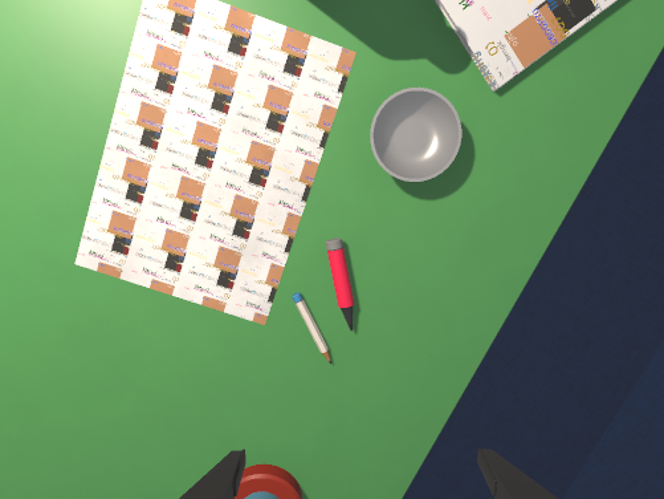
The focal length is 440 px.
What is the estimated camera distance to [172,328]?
0.48 m

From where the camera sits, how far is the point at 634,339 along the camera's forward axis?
4.633 ft

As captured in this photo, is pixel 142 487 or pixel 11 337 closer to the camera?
pixel 11 337

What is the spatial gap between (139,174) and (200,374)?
0.23 metres

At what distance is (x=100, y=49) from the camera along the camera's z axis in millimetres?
434

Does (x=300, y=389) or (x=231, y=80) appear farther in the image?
(x=300, y=389)

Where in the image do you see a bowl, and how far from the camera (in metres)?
(415, 134), 0.450 metres

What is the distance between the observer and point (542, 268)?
136.7 centimetres

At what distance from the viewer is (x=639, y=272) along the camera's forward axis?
1.38 metres

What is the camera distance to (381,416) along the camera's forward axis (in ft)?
1.66

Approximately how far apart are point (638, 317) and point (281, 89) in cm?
144.4

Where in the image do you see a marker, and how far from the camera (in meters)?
(341, 278), 0.459 meters

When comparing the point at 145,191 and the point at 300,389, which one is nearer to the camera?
the point at 145,191

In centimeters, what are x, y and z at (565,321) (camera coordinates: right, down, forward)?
(73.2, 22.7, 139.8)

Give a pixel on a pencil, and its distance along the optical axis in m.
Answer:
[312,325], 0.476 m

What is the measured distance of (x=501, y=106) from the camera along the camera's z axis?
1.480ft

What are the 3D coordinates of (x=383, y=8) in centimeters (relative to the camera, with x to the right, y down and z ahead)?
(5.0, -23.4, 43.3)

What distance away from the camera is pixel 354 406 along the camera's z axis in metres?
0.50

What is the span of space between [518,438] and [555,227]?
123.8cm

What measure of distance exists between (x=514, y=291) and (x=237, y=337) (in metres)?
0.31
